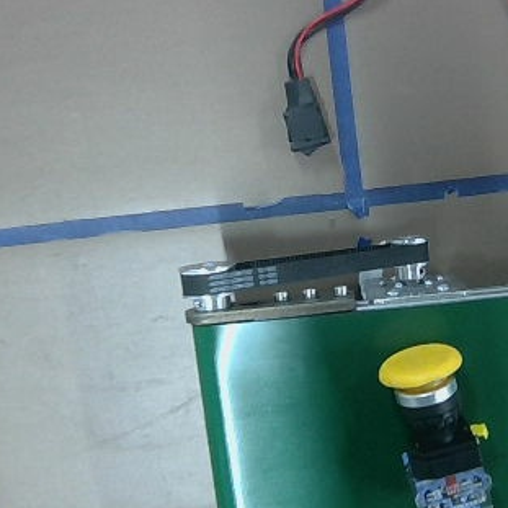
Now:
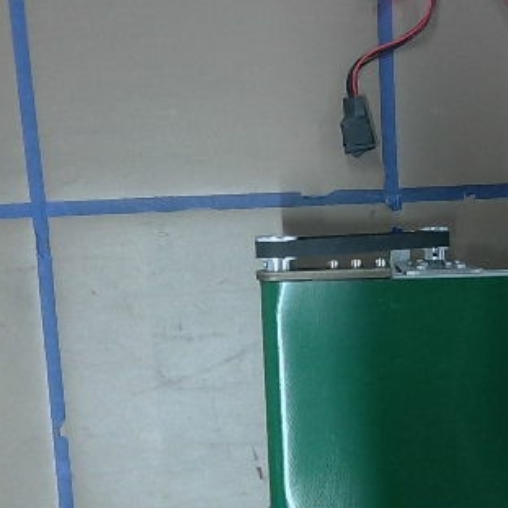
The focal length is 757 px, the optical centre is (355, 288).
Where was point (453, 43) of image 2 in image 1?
[418, 3]
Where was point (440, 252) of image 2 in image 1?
[417, 269]
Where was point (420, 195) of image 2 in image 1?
[390, 196]
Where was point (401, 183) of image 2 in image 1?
[365, 184]
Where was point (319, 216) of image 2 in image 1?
[267, 231]
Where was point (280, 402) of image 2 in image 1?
[226, 473]
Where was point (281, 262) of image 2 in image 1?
[215, 299]
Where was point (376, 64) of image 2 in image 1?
[323, 36]
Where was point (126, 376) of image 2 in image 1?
[51, 437]
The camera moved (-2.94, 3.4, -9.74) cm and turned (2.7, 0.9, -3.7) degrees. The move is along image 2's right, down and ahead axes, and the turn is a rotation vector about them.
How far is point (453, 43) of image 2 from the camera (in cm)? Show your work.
Match in image 1: (418, 3)
Lens distortion: small
With the camera's turn undone = (418, 3) rotated by (-2.7, -0.9, 3.7) degrees = (422, 48)
Parallax in x = 422 − 453 = -31 px
Pixels from centre = 422 − 355 = 67 px
Depth = (focal length × move right − pixels from centre × move ahead) / parallax = (757 × (-2.94) − 67 × (-9.74)) / (-31) = (-2225.58 − (-652.58)) / (-31) = -1573 / (-31) = 50.7 cm
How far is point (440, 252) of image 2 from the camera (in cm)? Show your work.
Match in image 1: (417, 269)
Lens distortion: small
With the camera's turn undone = (417, 269) rotated by (-2.7, -0.9, 3.7) degrees = (405, 308)
Parallax in y = 308 − 252 = 56 px
Pixels from centre = 308 − 288 = 20 px
Depth = (focal length × move down − pixels from centre × move ahead) / parallax = (757 × 3.4 − 20 × (-9.74)) / 56 = (2573.8 − (-194.8)) / 56 = 2768.6 / 56 = 49.4 cm
